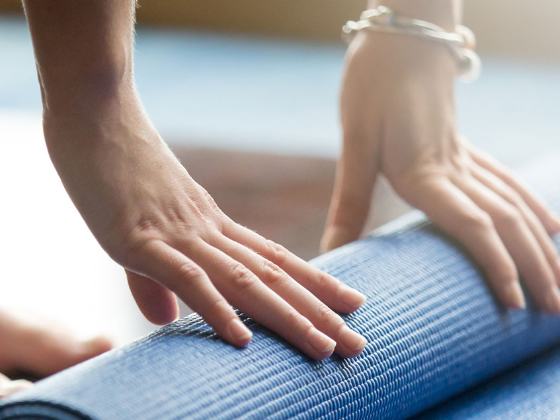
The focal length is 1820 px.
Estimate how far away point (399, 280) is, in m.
0.79
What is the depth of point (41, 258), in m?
1.05
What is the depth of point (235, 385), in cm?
69.7
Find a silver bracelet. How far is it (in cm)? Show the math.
Location: (420, 30)
Edges: (345, 22), (480, 59)
Size in the image = √((480 − 345)² + (59 − 22)²) = 140 px
Real size ≈ 6.6 cm
Distance from the camera = focal length × real size ÷ size in the image = 1820 × 6.6 ÷ 140 = 85.8 cm
